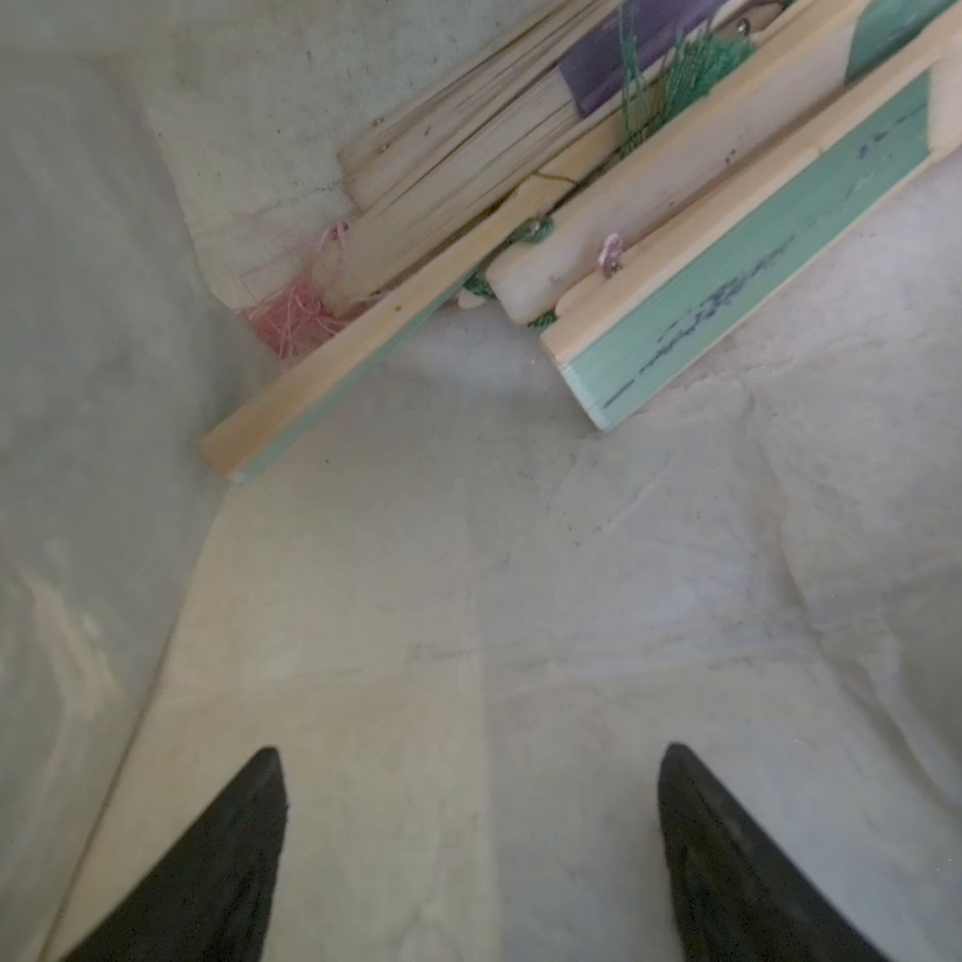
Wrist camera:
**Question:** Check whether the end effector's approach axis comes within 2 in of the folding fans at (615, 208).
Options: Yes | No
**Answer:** No

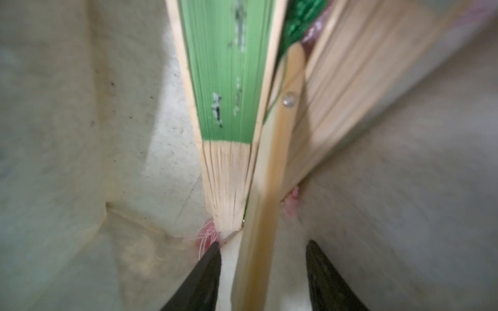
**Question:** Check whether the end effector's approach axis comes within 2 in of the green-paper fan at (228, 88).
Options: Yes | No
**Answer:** No

